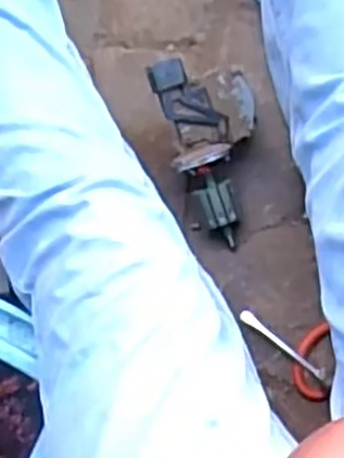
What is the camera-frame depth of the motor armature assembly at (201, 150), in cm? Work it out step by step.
Edges: (178, 57), (233, 250)
True size across the view ≈ 18.1 cm
Apparent size = sqrt((233 - 178)^2 + (250 - 57)^2) = 201 px
Focal length ≈ 800 px
Depth = focal length * true size / apparent size = 800 * 18.1 / 201 = 72.0 cm
